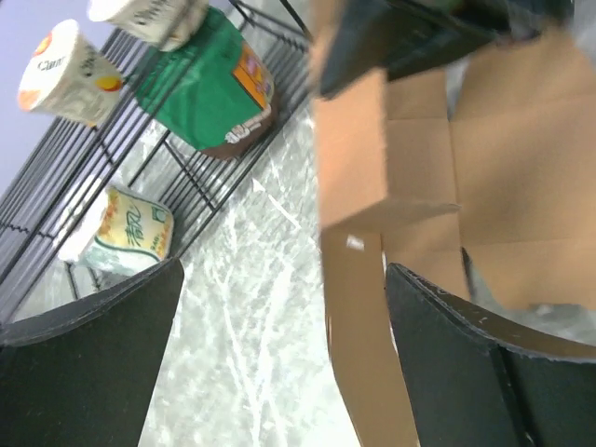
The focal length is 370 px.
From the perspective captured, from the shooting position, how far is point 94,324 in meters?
0.086

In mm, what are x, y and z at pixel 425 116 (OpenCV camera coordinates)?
(106, -90, 300)

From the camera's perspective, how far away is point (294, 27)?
18.24 inches

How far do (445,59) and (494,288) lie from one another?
0.581 ft

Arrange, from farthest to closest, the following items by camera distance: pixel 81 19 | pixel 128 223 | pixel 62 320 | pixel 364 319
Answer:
pixel 81 19
pixel 128 223
pixel 364 319
pixel 62 320

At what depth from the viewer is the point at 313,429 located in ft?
0.990

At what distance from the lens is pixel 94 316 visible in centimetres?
8.7

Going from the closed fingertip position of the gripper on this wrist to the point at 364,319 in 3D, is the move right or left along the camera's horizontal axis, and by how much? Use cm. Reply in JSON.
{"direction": "right", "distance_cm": 4.0}

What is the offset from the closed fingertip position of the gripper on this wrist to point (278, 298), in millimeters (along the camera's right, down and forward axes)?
(-12, 54, 209)

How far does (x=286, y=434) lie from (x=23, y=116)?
0.531 metres

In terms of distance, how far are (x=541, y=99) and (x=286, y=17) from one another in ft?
1.114

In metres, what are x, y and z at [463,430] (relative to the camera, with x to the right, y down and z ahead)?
(0.037, 0.045, 0.079)

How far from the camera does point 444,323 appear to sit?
88 millimetres

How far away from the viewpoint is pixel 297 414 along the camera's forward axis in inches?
12.33

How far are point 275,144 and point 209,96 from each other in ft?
0.325

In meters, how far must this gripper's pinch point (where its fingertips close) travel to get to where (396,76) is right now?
0.095

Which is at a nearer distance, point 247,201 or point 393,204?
point 393,204

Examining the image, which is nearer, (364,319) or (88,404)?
(88,404)

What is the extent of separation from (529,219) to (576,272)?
43 mm

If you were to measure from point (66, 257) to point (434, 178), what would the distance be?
0.379 meters

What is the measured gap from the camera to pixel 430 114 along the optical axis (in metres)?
0.300

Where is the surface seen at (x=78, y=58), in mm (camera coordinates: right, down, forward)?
(-191, -147, 316)

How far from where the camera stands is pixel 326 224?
171 mm

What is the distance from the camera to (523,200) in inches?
9.95

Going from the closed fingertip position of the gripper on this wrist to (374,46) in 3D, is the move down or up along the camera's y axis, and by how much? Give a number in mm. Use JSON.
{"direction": "up", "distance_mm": 84}

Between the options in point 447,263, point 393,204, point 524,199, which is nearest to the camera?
point 393,204

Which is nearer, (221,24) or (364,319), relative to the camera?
(364,319)
